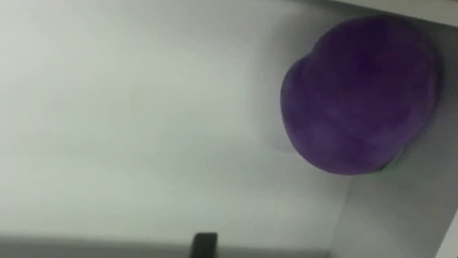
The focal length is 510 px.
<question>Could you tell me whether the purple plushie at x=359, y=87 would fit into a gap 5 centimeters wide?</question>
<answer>no</answer>
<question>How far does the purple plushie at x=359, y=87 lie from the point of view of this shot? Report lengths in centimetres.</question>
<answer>around 23.0 centimeters</answer>
